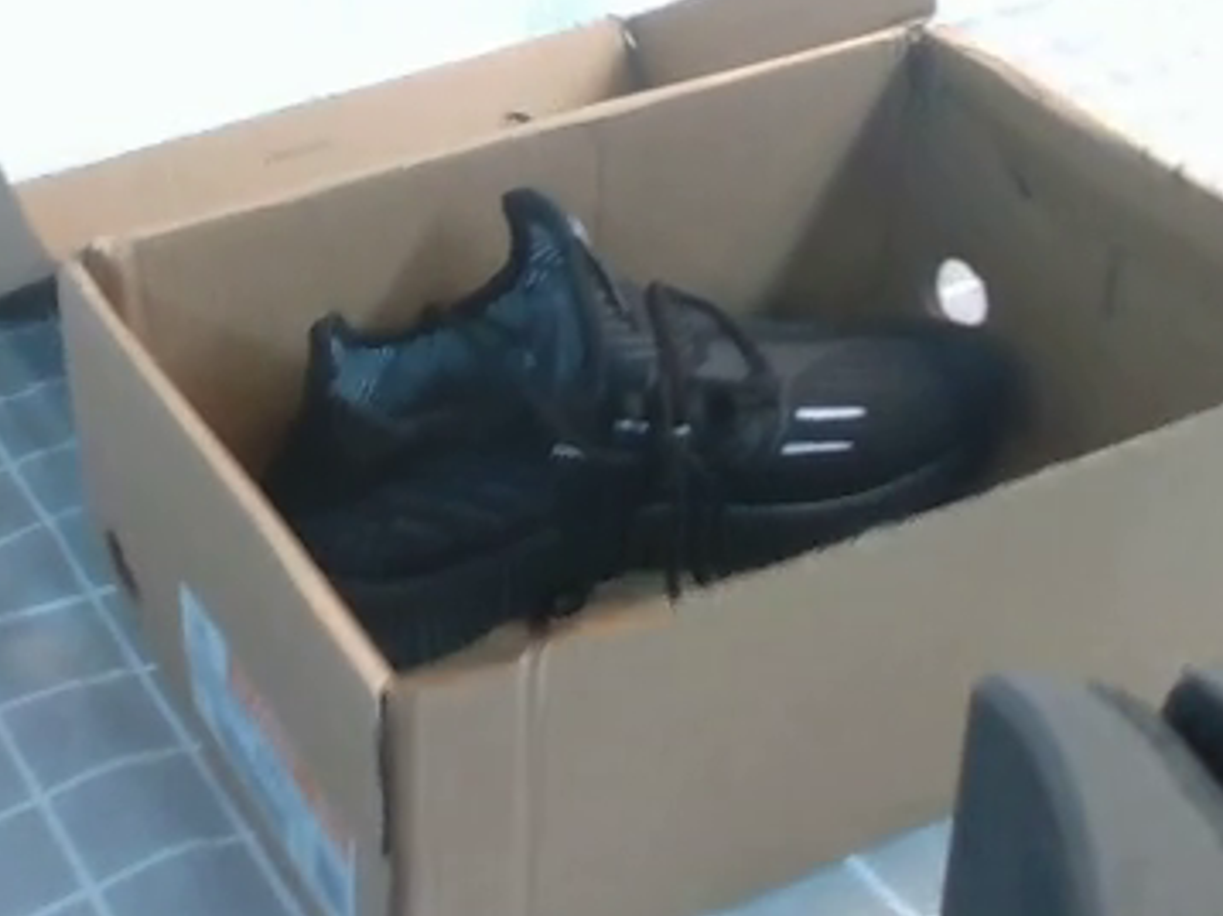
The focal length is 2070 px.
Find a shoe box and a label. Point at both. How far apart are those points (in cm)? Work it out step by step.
Shoe box: at (520, 808), depth ≈ 48.0 cm
Label: at (322, 849), depth ≈ 52.6 cm
Gap in the image plane ≈ 5.0 cm
Depth gap = 52.6 - 48.0 = 4.6 cm
Distance = sqrt(gap in the image plane^2 + depth gap^2) = sqrt(5.0^2 + 4.6^2) = 6.8 cm
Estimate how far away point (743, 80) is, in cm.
67.3
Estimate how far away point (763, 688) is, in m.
0.498
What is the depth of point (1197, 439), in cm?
52.3
